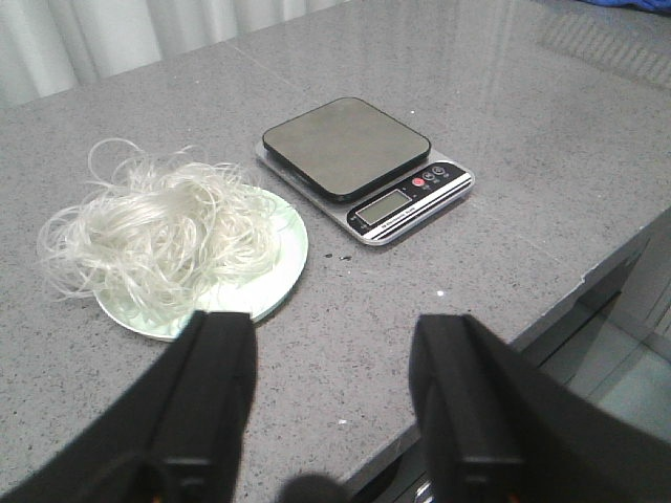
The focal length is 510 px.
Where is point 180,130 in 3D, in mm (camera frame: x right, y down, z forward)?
(-190, -120, 631)

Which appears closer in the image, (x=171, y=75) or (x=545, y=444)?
(x=545, y=444)

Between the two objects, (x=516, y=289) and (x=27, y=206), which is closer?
(x=516, y=289)

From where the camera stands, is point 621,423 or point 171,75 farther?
point 171,75

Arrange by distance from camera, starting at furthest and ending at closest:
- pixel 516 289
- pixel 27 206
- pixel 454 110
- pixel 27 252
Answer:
pixel 454 110 → pixel 27 206 → pixel 27 252 → pixel 516 289

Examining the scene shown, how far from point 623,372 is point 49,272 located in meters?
1.393

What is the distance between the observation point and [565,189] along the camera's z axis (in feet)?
1.703

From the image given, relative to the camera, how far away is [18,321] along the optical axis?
0.422 m

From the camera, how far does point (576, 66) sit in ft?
2.337

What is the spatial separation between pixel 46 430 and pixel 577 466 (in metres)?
0.382

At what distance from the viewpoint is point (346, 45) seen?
0.801 m

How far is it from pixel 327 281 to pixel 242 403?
13.51 inches

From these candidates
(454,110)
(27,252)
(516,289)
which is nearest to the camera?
(516,289)

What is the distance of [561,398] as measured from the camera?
0.079 meters

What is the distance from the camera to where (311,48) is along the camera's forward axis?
79.7cm

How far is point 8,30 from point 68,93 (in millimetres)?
98

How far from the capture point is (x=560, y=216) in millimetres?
489

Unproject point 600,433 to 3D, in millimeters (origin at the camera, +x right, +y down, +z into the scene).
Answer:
(36, 28, 71)

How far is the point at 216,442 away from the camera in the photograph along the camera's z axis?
0.254ft

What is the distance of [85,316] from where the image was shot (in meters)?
0.422

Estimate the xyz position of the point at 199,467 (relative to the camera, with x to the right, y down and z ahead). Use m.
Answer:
(-0.019, 0.034, 0.073)

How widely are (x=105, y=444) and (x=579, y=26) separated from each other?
2.999ft

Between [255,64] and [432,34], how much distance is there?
0.284 m
